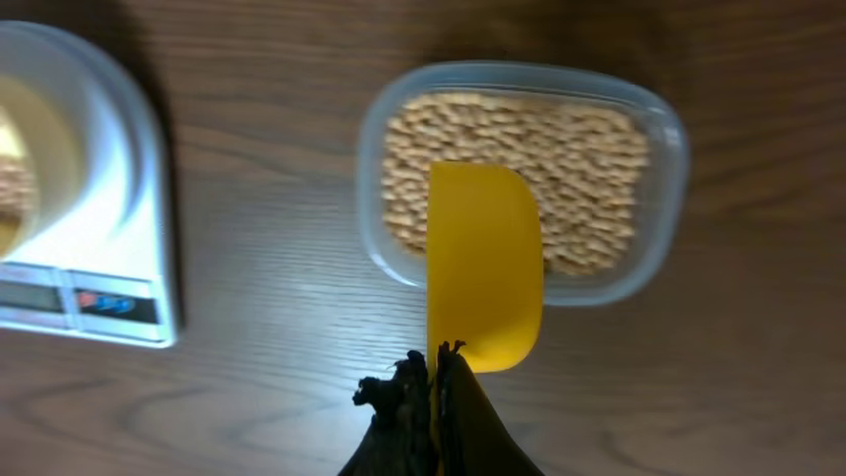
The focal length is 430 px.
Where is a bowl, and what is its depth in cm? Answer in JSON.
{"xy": [509, 78], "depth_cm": 20.6}
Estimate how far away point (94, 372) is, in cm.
35.8
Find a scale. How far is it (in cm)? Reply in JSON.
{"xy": [89, 277], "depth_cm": 30.7}
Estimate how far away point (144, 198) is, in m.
0.284
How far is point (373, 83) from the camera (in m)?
0.275
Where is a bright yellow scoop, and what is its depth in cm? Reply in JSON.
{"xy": [483, 239], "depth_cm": 11.6}
